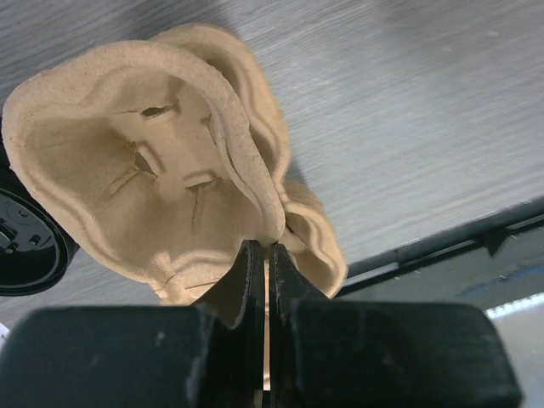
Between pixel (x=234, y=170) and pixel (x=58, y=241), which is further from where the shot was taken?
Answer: pixel (x=58, y=241)
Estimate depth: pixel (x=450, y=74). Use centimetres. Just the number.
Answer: 25.6
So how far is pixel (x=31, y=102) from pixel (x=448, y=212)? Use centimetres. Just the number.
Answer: 33.5
